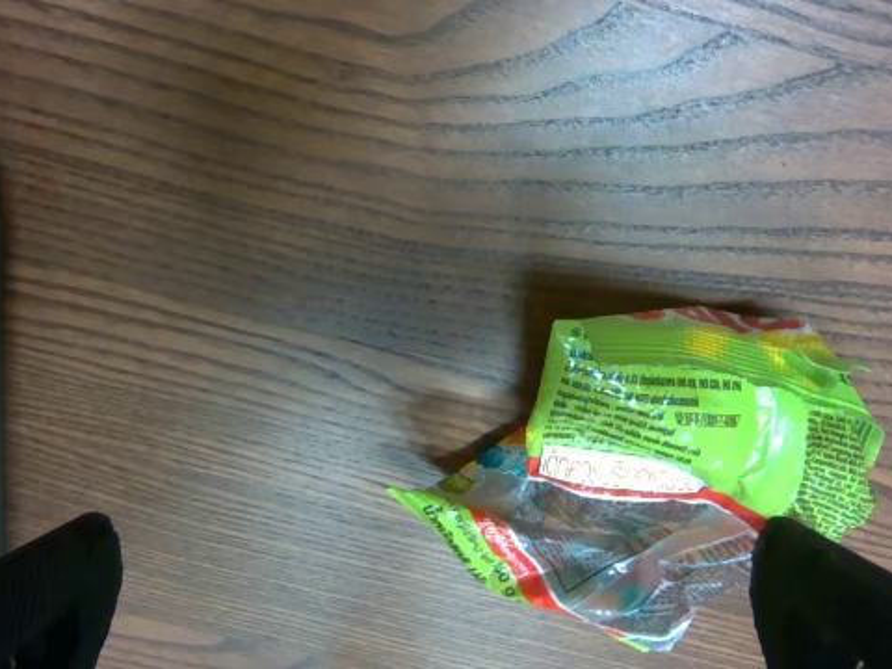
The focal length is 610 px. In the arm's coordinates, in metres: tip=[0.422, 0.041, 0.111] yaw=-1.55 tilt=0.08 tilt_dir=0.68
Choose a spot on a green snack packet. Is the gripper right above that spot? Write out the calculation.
Green snack packet: pixel (686, 463)
Where the gripper would land: (444, 300)
Offset right in the picture ≈ 0.069 m
Offset up in the picture ≈ -0.028 m
Picture right, in the arm's axes = (cos(yaw), sin(yaw)) = (cos(-1.55), sin(-1.55)) = (0.021, -1.000)
Picture up, in the arm's axes = (-sin(yaw), cos(yaw)) = (1.000, 0.021)
Move = offset right × picture right + offset up × picture up = 0.069 × (0.021, -1.000) + (-0.028) × (1.000, 0.021) = (-0.027, -0.070) m
New position = tip + move = (0.422, 0.041) + (-0.027, -0.070) = (0.395, -0.029) m
Distance to move = √((-0.027)² + (-0.070)²) = 0.075 m
Lined up (within 0.02 m)? 0.075 ≥ 0.02, so no
